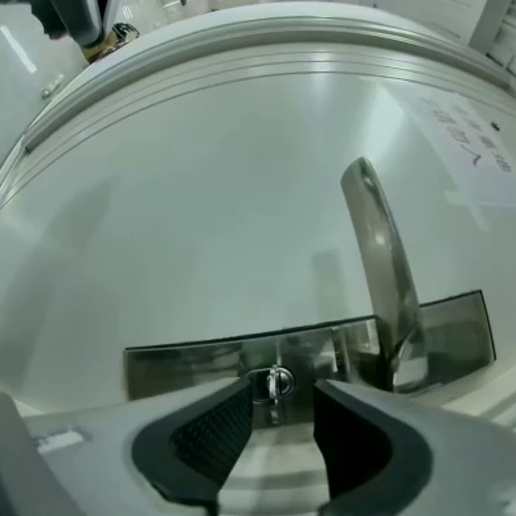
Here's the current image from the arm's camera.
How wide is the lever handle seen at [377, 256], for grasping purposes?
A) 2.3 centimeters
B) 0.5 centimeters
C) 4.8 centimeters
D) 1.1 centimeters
A
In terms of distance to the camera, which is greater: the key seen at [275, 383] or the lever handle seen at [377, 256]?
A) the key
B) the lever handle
A
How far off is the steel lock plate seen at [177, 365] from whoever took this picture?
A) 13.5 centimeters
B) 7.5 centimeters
A
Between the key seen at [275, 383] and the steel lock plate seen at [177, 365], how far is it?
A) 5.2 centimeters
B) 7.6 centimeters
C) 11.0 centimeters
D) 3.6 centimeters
B
